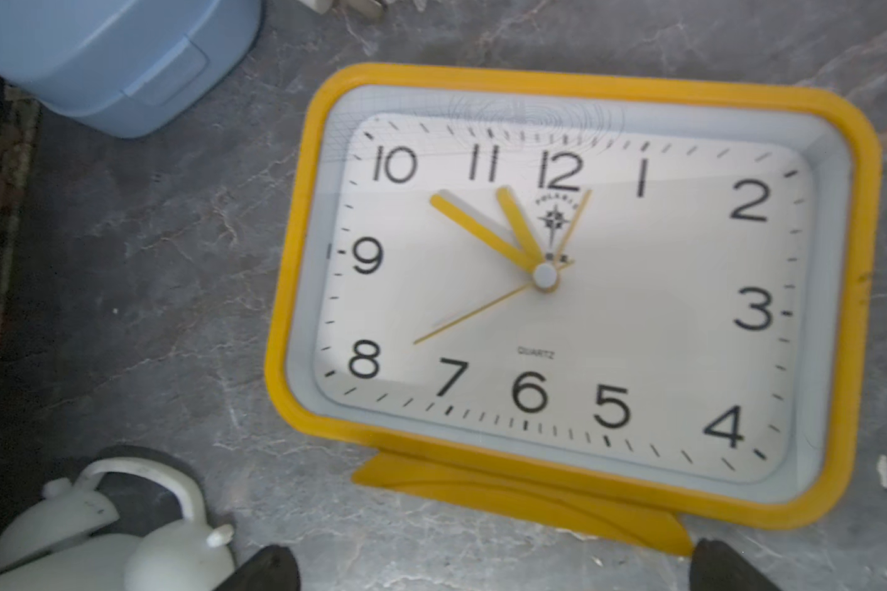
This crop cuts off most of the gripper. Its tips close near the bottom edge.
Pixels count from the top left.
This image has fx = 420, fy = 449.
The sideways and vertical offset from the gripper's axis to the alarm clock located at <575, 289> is 2.6 centimetres right and 3.5 centimetres up.
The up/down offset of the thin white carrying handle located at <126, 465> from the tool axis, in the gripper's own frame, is 2.6 centimetres down.
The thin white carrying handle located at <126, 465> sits 15.1 centimetres from the gripper's fingertips.
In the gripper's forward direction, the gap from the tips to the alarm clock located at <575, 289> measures 6.8 centimetres.
